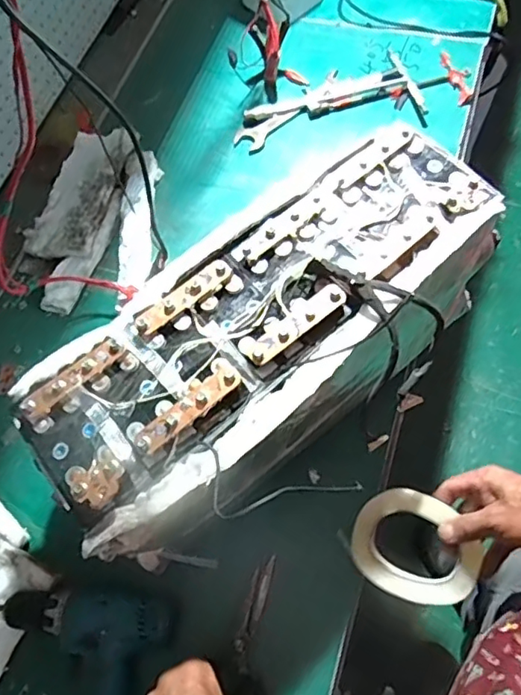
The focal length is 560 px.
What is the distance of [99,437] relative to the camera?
484 mm

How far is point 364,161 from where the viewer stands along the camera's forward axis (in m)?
0.574

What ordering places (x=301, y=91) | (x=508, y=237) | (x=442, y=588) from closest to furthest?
(x=442, y=588)
(x=301, y=91)
(x=508, y=237)

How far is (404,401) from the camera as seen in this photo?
53.3 cm

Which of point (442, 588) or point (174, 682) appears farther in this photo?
point (442, 588)

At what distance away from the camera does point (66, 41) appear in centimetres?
103.3

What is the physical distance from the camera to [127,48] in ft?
3.714

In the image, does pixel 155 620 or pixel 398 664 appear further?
pixel 398 664

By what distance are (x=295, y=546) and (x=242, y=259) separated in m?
0.348

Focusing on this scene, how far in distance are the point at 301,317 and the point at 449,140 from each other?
55.4 cm

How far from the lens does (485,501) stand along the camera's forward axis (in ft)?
1.797

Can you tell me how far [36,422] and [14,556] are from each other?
241 mm

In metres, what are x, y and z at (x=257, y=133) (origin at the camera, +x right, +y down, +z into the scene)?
(-0.006, -0.346, 0.895)

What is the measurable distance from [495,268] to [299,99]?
0.979 m

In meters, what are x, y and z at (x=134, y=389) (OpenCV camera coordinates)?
(-0.115, 0.038, 0.507)

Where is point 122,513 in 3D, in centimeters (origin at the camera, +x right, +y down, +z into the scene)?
(-11.5, 13.8, 46.3)

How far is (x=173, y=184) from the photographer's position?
34.59 inches

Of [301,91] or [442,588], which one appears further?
[301,91]

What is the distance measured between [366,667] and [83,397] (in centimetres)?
93.9

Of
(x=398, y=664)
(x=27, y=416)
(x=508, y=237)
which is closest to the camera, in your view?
(x=27, y=416)

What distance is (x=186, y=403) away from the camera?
0.483 m

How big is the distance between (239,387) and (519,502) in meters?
0.275

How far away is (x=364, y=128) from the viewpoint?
896mm
